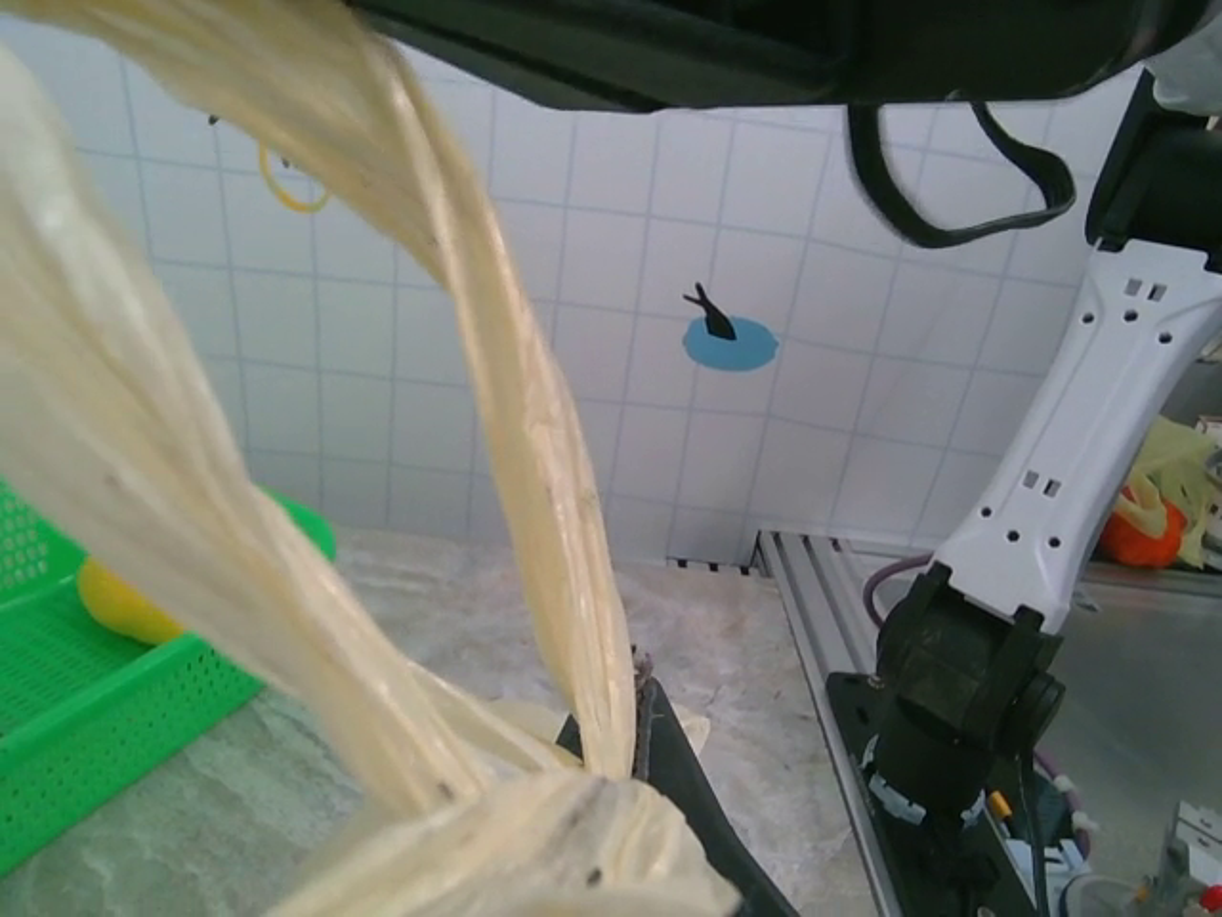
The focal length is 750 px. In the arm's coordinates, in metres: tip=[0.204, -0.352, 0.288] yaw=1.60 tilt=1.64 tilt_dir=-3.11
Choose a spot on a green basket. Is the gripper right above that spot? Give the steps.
Green basket: pixel (100, 705)
Going straight down, the gripper lands at: (619, 720)
Offset right in the image ≈ -0.205 m
Offset up in the image ≈ 0.179 m
Image right, in the arm's axes = (cos(yaw), sin(yaw)) = (cos(1.60), sin(1.60)) = (-0.029, 1.000)
Image up, in the arm's axes = (-sin(yaw), cos(yaw)) = (-1.000, -0.029)
Move = offset right × image right + offset up × image up = -0.205 × (-0.029, 1.000) + 0.179 × (-1.000, -0.029) = (-0.173, -0.210) m
Target = tip + move = (0.204, -0.352) + (-0.173, -0.210) = (0.031, -0.562) m
Length of the move = √((-0.173)² + (-0.210)²) = 0.272 m
Lined up (within 0.02 m)? 0.272 ≥ 0.02, so no
